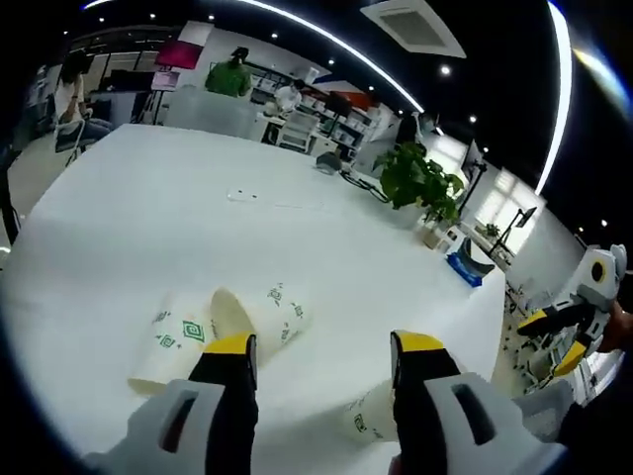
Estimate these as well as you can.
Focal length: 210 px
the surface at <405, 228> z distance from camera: 0.76 m
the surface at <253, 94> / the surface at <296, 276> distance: 4.83 m
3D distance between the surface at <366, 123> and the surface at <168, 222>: 6.07 m
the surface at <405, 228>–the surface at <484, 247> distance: 3.03 m
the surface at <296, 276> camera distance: 0.30 m
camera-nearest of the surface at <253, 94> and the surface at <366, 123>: The surface at <253, 94>
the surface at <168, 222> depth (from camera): 0.26 m
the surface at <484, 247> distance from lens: 2.67 m
